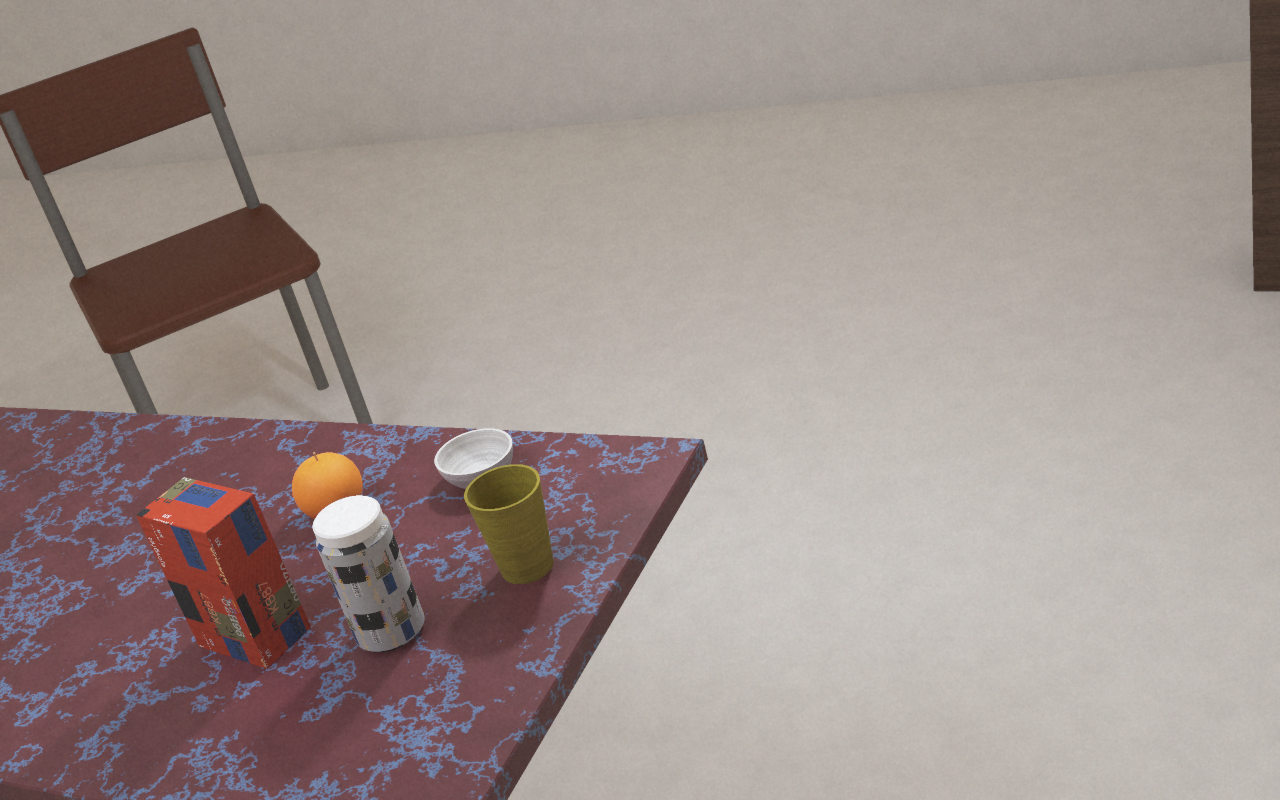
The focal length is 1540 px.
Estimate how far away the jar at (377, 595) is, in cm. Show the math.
Actual size ≈ 15.1 cm
Edge pixels: (339, 500), (398, 647)
Apparent size = sqrt((398 - 339)^2 + (647 - 500)^2) = 158 px
Depth = focal length * actual size / apparent size = 1540 * 15.1 / 158 = 147.2 cm
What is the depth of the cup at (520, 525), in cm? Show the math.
Actual size ≈ 11.5 cm
Edge pixels: (492, 469), (545, 574)
Apparent size = sqrt((545 - 492)^2 + (574 - 469)^2) = 118 px
Depth = focal length * actual size / apparent size = 1540 * 11.5 / 118 = 150.1 cm
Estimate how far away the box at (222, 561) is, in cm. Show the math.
Actual size ≈ 19.7 cm
Edge pixels: (182, 478), (271, 664)
Apparent size = sqrt((271 - 182)^2 + (664 - 478)^2) = 206 px
Depth = focal length * actual size / apparent size = 1540 * 19.7 / 206 = 147.3 cm
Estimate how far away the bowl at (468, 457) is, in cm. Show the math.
Actual size ≈ 8.4 cm
Edge pixels: (440, 473), (509, 436)
Apparent size = sqrt((509 - 440)^2 + (473 - 436)^2) = 78 px
Depth = focal length * actual size / apparent size = 1540 * 8.4 / 78 = 165.8 cm
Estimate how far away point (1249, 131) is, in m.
3.582
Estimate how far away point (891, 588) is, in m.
2.489
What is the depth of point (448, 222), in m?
4.162
